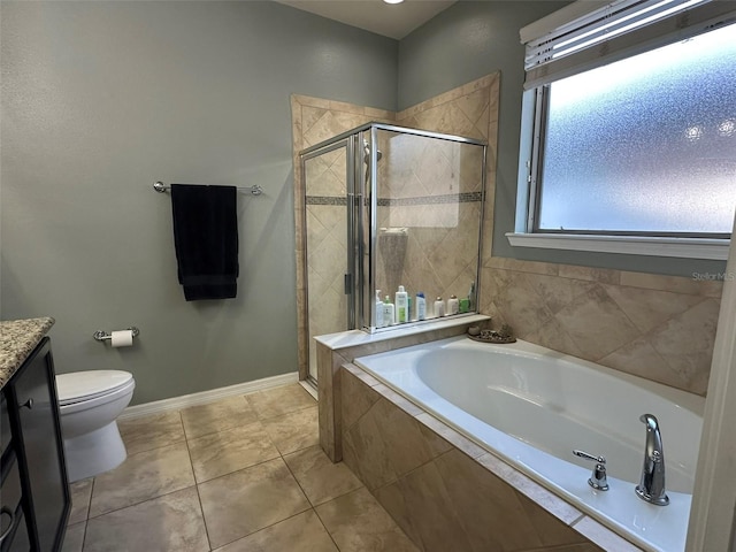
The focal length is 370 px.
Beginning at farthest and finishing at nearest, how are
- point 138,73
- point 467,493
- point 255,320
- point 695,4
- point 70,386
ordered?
1. point 255,320
2. point 138,73
3. point 70,386
4. point 695,4
5. point 467,493

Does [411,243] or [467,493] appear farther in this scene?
[411,243]

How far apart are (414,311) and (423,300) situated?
10 centimetres

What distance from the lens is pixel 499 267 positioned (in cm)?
226

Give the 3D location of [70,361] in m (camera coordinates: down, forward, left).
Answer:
(0.49, 2.11, 1.70)

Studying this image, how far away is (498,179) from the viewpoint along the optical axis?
87.2 inches

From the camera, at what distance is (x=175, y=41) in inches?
84.9

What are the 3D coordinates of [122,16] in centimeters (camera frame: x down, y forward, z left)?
(-141, 201, 134)

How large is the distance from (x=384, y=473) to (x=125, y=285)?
1799 millimetres

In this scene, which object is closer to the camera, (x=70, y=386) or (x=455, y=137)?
(x=70, y=386)

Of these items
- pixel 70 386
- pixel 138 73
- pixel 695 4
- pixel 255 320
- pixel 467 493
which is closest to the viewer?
pixel 467 493

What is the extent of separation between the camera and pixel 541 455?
1.15 metres

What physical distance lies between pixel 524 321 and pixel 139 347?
2331mm

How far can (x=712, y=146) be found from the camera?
1480mm

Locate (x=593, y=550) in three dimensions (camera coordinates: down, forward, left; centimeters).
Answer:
(63, 85, -52)

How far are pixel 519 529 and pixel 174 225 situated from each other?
2.23 m

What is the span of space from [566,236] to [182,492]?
7.26ft

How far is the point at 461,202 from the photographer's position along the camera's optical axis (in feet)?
7.88

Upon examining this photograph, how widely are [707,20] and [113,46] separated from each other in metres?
2.76

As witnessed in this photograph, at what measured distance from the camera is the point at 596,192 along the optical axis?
1877 millimetres

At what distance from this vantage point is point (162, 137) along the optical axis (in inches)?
85.7

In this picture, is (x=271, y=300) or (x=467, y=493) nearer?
(x=467, y=493)

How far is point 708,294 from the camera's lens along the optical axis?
144cm
